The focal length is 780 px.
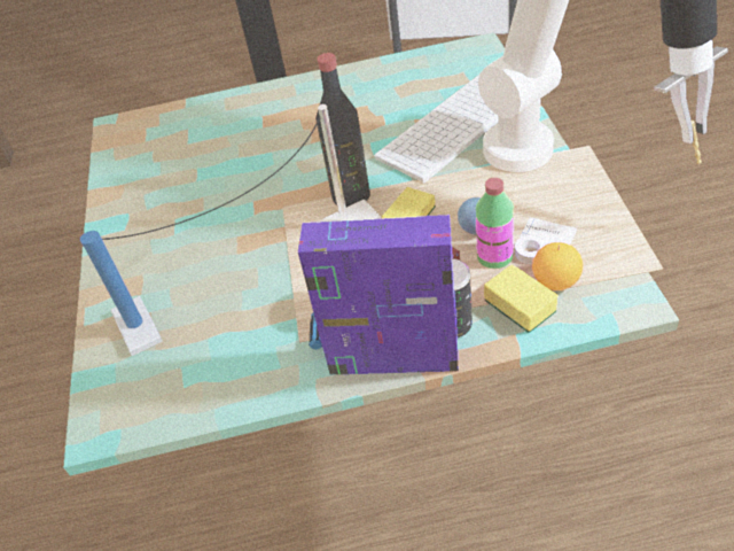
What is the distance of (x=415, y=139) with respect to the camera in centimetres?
158.3

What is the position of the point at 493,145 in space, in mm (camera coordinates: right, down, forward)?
(246, -252, 1511)

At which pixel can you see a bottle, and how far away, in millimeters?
[342, 136], 1368 millimeters

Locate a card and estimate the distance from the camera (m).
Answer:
(548, 231), 1.379 m

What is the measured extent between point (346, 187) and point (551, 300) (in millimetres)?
447

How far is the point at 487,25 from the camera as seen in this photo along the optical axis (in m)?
2.519

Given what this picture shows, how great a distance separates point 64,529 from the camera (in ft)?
6.965

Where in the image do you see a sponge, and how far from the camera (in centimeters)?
[520, 299], 122.9 centimeters

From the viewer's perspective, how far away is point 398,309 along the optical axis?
1101mm

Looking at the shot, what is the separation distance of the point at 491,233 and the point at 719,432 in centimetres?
119.5

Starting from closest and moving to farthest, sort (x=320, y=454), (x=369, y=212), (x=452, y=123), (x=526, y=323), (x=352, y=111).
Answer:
(x=526, y=323) → (x=352, y=111) → (x=369, y=212) → (x=452, y=123) → (x=320, y=454)

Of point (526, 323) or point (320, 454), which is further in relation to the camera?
point (320, 454)

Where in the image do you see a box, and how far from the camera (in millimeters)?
[382, 294], 1080 millimeters

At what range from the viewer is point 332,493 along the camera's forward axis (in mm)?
2099

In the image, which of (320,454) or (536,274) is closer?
(536,274)

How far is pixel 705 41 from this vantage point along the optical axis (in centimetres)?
107.8

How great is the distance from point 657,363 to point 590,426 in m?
0.301

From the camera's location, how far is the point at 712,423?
2101 millimetres

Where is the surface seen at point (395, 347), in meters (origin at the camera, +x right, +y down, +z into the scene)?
(0.042, 0.107, 1.164)

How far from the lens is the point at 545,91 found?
4.635 ft

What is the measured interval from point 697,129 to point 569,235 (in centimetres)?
27.4
